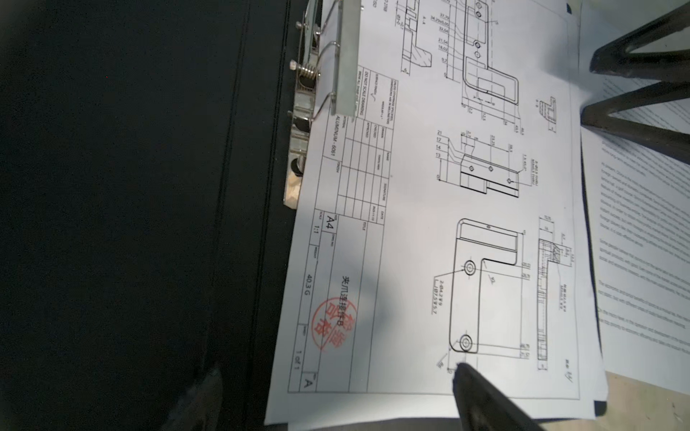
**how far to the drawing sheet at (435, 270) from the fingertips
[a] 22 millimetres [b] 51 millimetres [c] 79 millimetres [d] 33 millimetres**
c

